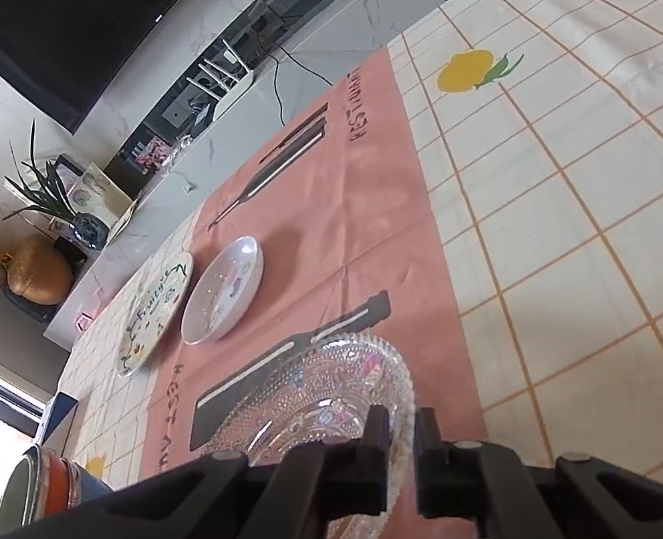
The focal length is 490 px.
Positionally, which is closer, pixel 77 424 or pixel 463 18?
pixel 463 18

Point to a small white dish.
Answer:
[224, 289]

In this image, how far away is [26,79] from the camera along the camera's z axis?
5.028ft

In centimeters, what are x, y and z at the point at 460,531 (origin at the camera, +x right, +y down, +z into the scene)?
(3.8, 8.2, 13.8)

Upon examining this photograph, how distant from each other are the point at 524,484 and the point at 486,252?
0.155 meters

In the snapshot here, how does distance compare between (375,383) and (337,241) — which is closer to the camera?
(375,383)

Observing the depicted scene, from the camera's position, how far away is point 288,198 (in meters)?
0.419

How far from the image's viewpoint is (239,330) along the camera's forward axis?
34.6 centimetres

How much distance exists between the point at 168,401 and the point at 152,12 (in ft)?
4.901

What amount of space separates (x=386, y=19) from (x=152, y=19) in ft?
2.537

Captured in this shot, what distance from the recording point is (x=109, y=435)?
439 mm

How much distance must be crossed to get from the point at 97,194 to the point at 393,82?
1.862 m

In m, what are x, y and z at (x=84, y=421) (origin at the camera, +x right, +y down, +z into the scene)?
(-0.305, 0.176, 0.536)

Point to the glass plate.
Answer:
(331, 386)

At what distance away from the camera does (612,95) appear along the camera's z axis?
21.1 centimetres

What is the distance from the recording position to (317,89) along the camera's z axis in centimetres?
147.5

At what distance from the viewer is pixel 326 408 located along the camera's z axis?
0.600 ft

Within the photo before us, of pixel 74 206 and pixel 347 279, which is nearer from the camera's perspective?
pixel 347 279

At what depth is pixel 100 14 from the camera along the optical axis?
4.636ft
